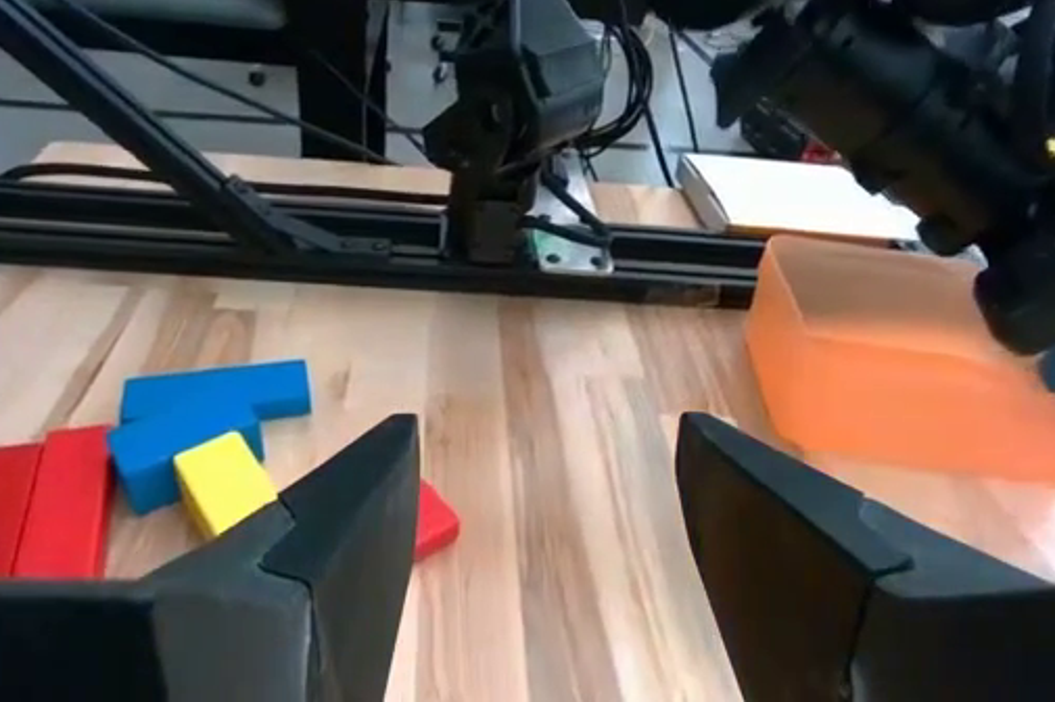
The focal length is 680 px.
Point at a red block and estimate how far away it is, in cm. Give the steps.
Pixel: (63, 542)
Opposite edges: (32, 499), (109, 506)
Apparent span = √((109 − 32)² + (506 − 499)²) = 77 px
Actual span ≈ 3.2 cm
Depth = focal length × actual span ÷ apparent span = 680 × 3.2 ÷ 77 = 28.3 cm
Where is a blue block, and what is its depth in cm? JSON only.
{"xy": [151, 439], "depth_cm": 30.1}
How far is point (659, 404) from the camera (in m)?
0.391
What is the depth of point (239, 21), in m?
0.695
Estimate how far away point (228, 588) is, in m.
0.057
